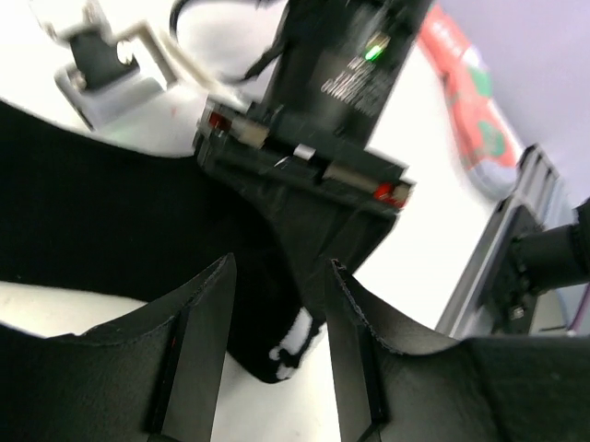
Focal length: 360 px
how far between the point at (207, 307) and the point at (170, 388)
Options: 16 mm | 118 mm | 31 mm | 60 mm
31 mm

What's the distance to the point at (337, 317) from the camera position?
Options: 106 mm | 66 mm
106 mm

The point at (338, 218) or the point at (170, 388), which one's closer?
Options: the point at (170, 388) | the point at (338, 218)
the point at (170, 388)

